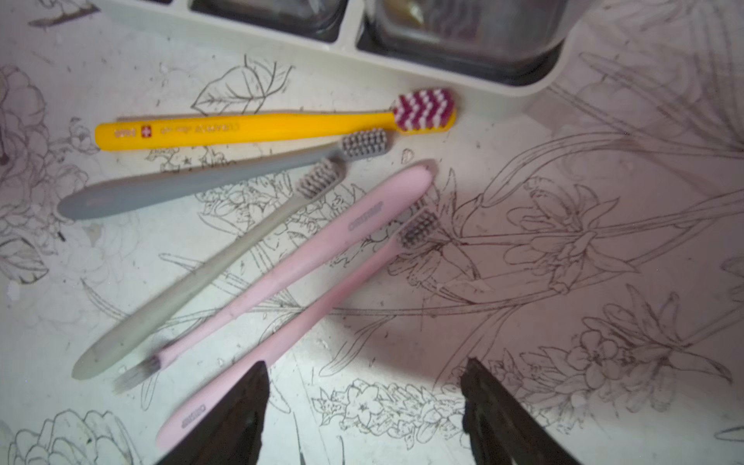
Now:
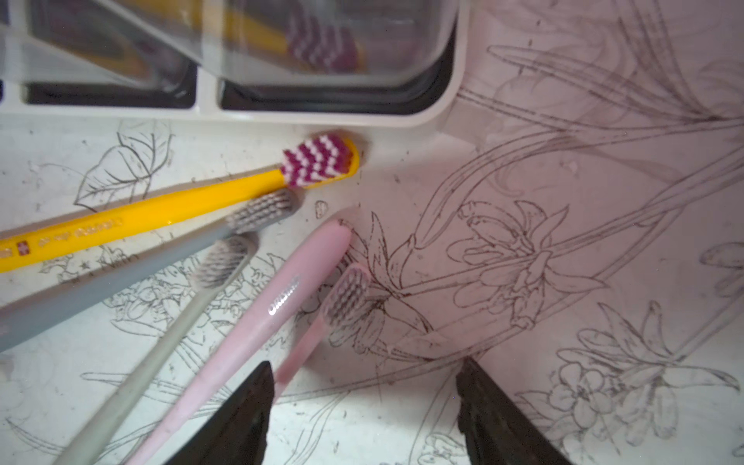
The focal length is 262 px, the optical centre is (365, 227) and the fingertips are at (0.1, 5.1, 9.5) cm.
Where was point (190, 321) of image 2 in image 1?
[271, 226]
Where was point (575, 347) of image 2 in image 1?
[599, 317]
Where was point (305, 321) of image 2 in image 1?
[370, 248]
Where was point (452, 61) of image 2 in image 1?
[558, 55]
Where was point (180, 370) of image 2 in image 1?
[249, 268]
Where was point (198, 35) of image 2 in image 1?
out of view
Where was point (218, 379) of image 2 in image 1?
[287, 279]
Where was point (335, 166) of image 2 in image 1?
[442, 115]
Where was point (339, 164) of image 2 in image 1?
[445, 115]
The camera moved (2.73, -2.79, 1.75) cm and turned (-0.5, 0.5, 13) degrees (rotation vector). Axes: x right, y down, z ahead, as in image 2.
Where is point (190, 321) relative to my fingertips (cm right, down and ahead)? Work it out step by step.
Match in image 1: (271, 226)
Lens distortion: small
Without the rotation = (271, 226) rotated by (0.5, -0.5, -13) degrees = (270, 245)
Parallax in x = 270 - 190 = 80 px
Pixels from centre = 270 - 365 = -95 px
Depth = (focal length * move right - pixels from centre * move ahead) / parallax = (262 * 2.73 - (-95) * 1.75) / 80 = (715.26 - (-166.25)) / 80 = 881.51 / 80 = 11.0 cm
Right of the camera: about -7.3 cm
Down from the camera: about 3.7 cm
From the fingertips = (right, down, depth) - fingertips = (-7.3, 3.7, 11.0) - (0.1, 5.1, 9.5) = (-7.4, -1.4, 1.5) cm
Between the fingers? no
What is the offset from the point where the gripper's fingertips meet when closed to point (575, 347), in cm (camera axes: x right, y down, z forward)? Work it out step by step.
Match in image 1: (599, 317)
Lens distortion: small
Without the rotation = (599, 317) rotated by (0.5, -0.5, -13) degrees = (608, 260)
Parallax in y = 260 - 347 = -87 px
Pixels from centre = 260 - 227 = 33 px
Depth = (focal length * move down - pixels from centre * move ahead) / parallax = (262 * (-2.79) - 33 * 1.75) / (-87) = (-730.98 - 57.75) / (-87) = -788.73 / (-87) = 9.1 cm
Right of the camera: about 7.3 cm
Down from the camera: about 3.9 cm
From the fingertips = (right, down, depth) - fingertips = (7.3, 3.9, 9.1) - (0.1, 5.1, 9.5) = (7.2, -1.2, -0.4) cm
Between the fingers? no
